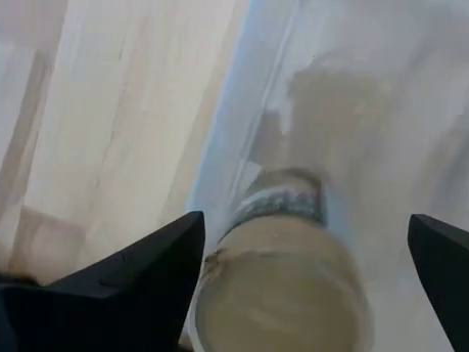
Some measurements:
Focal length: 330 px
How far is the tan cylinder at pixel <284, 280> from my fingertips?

The fingertips are 0.017 m from the tan cylinder at pixel <284, 280>.

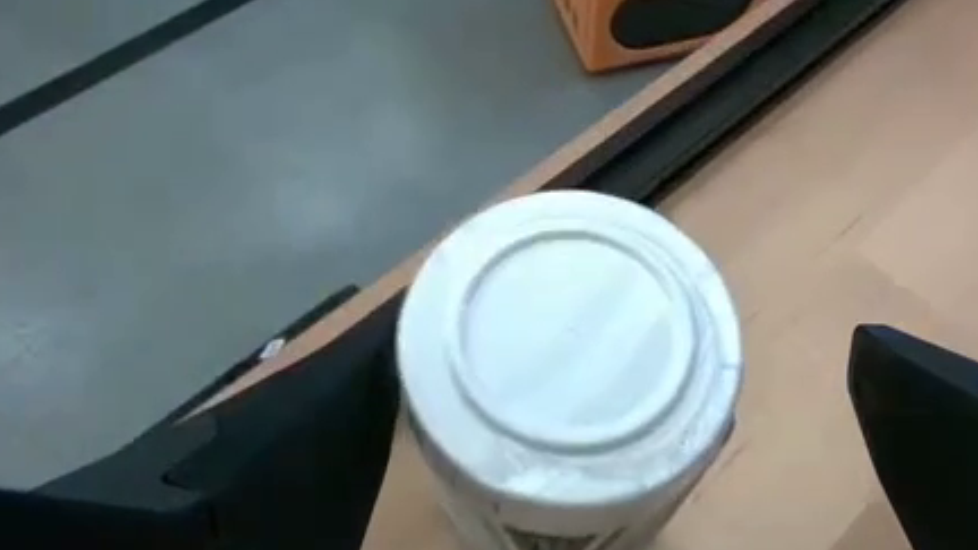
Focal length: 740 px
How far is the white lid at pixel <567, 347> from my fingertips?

The fingertips are 0.019 m from the white lid at pixel <567, 347>.

